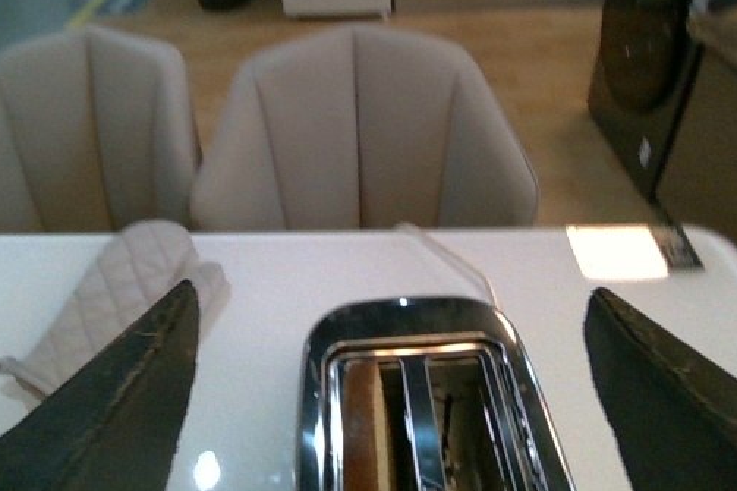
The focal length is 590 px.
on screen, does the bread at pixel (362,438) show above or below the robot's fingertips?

Below.

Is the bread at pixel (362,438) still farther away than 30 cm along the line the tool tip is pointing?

No.

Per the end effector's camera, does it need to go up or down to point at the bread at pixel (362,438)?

Down.

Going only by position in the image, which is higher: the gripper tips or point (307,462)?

The gripper tips.

